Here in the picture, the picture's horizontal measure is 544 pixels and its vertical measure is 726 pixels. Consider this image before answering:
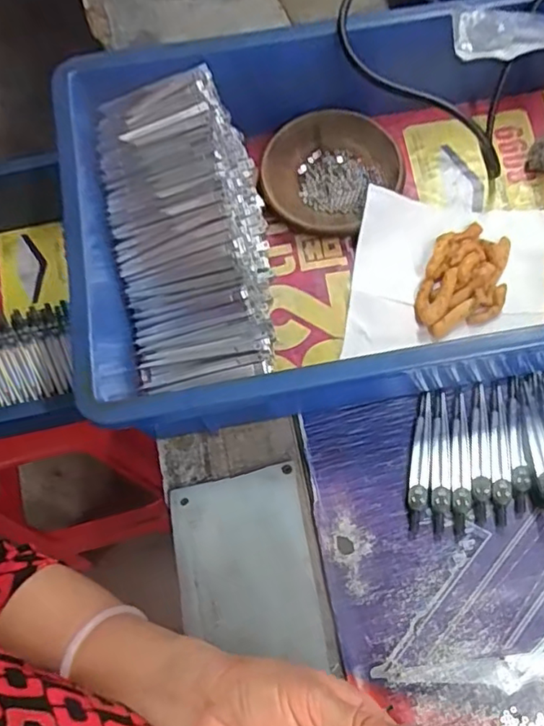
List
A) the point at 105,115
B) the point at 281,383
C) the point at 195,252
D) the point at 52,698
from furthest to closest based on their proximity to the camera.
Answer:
the point at 105,115
the point at 195,252
the point at 281,383
the point at 52,698

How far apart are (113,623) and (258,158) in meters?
0.38

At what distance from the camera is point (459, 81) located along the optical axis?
0.51 meters

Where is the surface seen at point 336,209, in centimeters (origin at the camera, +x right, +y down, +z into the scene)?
(5.9, -11.3, 49.8)

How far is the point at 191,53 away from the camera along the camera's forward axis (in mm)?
496

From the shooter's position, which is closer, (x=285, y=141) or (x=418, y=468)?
(x=418, y=468)

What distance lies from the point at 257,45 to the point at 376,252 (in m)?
0.16

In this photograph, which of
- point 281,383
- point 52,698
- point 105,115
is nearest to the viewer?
point 52,698

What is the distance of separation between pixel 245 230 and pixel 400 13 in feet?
0.63

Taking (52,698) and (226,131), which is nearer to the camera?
(52,698)

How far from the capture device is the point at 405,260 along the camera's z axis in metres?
0.47

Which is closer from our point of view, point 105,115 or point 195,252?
point 195,252

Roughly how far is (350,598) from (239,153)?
346 mm

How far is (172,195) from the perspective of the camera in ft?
1.50

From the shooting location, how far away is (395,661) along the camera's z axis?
331 millimetres

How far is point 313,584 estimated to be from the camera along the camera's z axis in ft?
1.20

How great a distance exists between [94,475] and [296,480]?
815mm

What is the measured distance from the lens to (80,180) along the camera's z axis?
1.532 feet

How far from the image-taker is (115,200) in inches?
18.76

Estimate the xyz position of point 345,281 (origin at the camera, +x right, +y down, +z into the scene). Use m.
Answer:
(0.064, -0.056, 0.471)

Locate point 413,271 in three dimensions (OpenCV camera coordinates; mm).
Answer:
(116, -65, 463)

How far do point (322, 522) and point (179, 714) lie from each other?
0.543 feet

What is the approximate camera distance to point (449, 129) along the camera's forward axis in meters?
0.52
